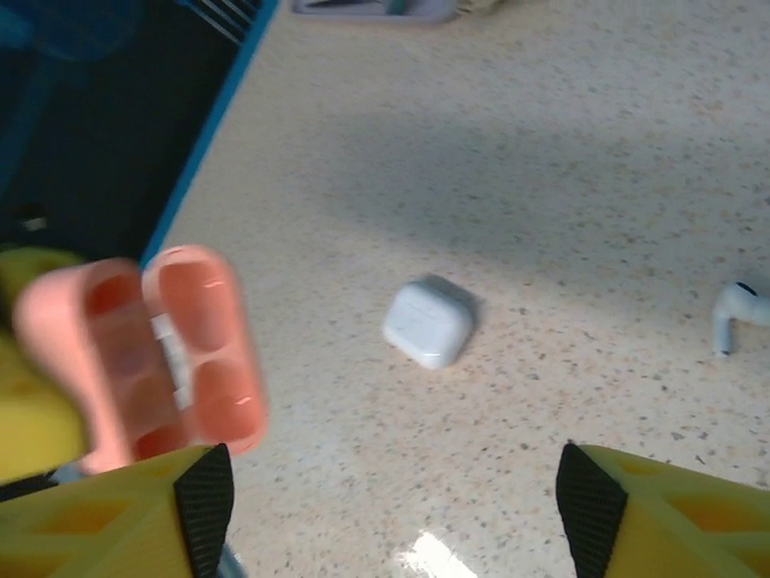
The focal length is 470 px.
**gripper needs to line up with the white case seen at (427, 319). which way should it move sideways, left or right? Format: JSON**
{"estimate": "right"}

**Hey, if someone wanted to slide the open case seen at (155, 355) so it lines up with the gripper, would they push it right or left in the photo? Format: JSON**
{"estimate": "right"}

**Would a robot that picked up the white case seen at (427, 319) and carried it to the open case seen at (155, 355) need to move it farther from the camera or closer to the camera? Format: JSON**
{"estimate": "closer"}

